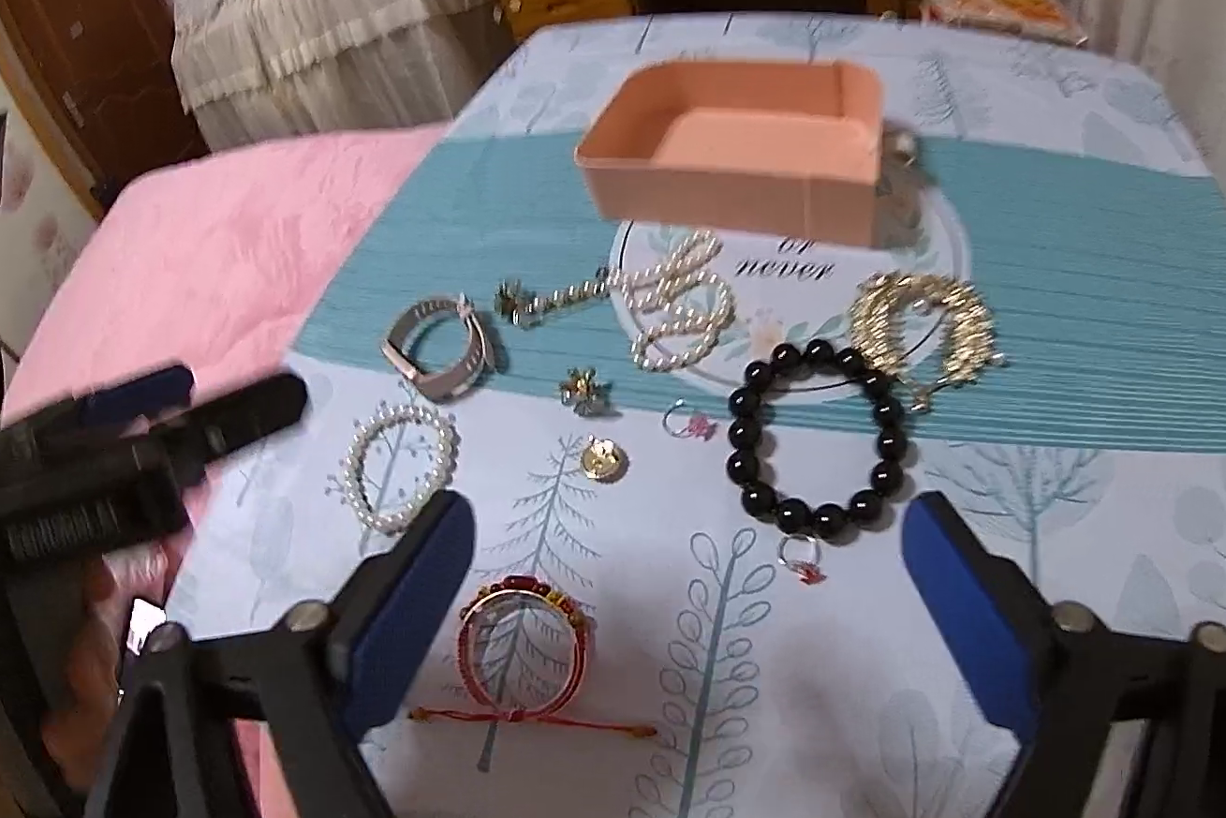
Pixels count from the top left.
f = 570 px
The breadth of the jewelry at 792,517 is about eight centimetres.
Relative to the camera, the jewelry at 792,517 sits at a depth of twenty-two centimetres.
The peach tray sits thirty-nine centimetres from the camera.
